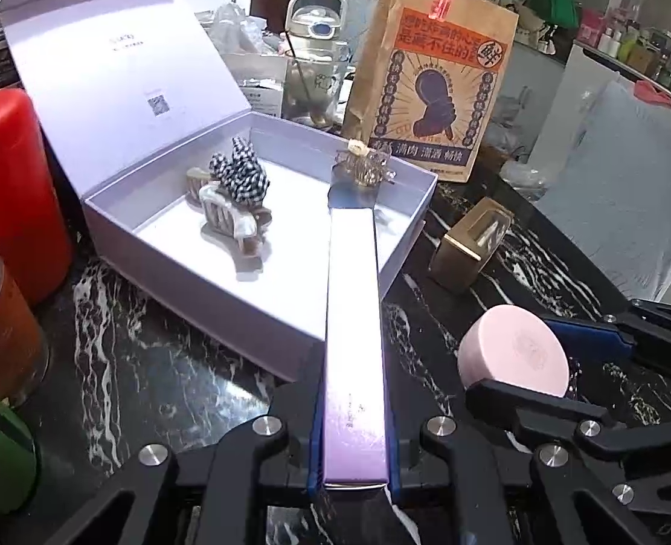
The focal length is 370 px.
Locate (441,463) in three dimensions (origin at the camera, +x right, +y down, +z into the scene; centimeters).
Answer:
(2.3, 4.2, 7.1)

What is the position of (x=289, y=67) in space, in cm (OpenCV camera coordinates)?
(-6.2, -26.5, 42.7)

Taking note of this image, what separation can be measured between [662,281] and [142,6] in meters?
1.08

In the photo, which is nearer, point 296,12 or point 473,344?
point 473,344

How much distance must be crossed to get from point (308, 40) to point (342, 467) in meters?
0.56

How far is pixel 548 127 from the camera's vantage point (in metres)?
1.52

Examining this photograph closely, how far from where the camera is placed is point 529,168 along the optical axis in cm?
155.6

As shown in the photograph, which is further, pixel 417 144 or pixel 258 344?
pixel 417 144

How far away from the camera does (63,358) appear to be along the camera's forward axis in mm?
204

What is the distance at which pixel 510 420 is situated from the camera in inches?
4.44

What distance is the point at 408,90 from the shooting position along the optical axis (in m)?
0.36

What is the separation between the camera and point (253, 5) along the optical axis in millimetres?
2972

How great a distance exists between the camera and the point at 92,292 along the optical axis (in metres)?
0.25

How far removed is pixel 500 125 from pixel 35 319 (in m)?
2.13

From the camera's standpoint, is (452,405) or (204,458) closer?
(204,458)

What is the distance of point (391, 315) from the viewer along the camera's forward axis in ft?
0.92

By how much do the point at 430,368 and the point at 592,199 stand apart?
794 mm

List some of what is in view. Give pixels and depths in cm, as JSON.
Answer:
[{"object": "open lilac gift box", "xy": [255, 327], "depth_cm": 20.7}, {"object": "flat lilac card box", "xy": [355, 333], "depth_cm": 9.6}]
